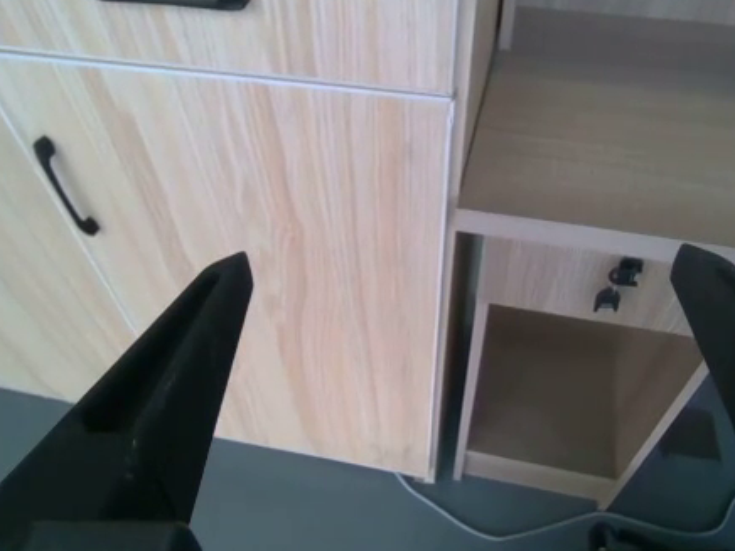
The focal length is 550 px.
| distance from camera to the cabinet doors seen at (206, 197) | 63.9 cm |
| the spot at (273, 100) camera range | 51.9 cm |
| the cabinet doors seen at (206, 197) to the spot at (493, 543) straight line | 81.9 cm |
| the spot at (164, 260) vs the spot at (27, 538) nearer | the spot at (27, 538) |
